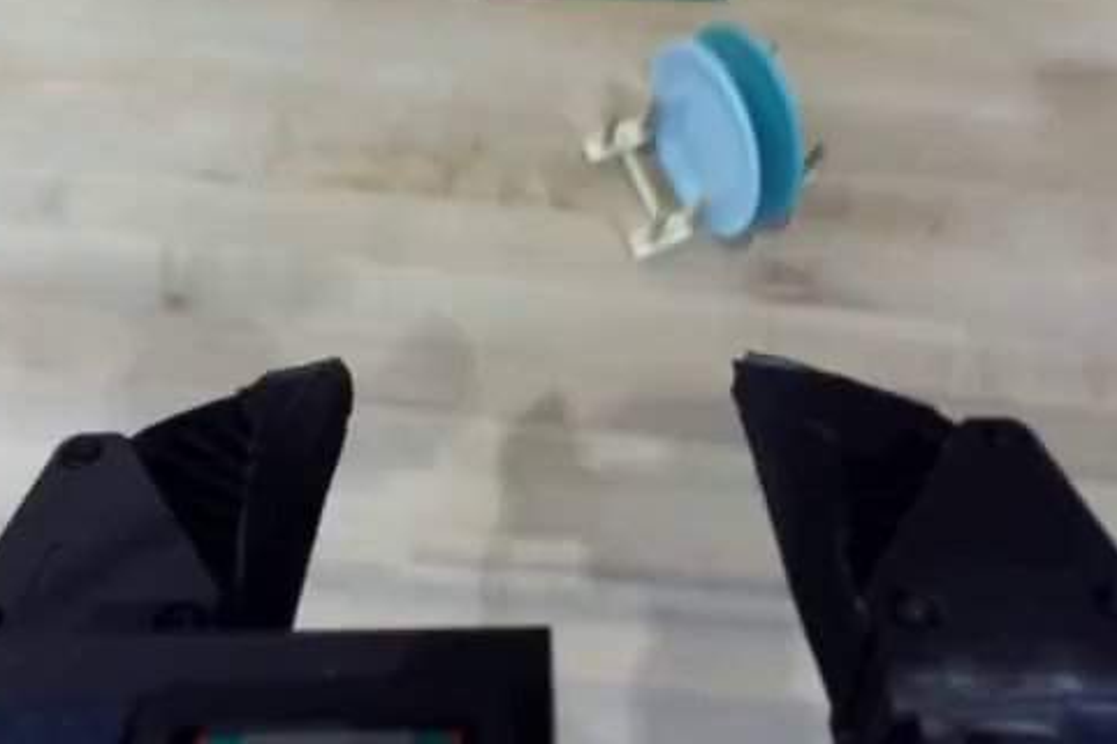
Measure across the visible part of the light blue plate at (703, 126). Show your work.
Real size ~ 11.3 cm
Opposite edges: (666, 44), (742, 233)
Apparent size = sqrt((742 - 666)**2 + (233 - 44)**2) = 204 px
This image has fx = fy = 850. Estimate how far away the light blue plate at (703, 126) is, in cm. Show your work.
Depth = focal length * real size / apparent size = 850 * 11.3 / 204 = 47.1 cm
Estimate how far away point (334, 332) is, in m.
0.526
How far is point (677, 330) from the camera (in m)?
0.526
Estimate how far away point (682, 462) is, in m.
0.512
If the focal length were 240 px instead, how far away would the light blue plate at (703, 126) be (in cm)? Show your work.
Depth = focal length * real size / apparent size = 240 * 11.3 / 204 = 13.3 cm
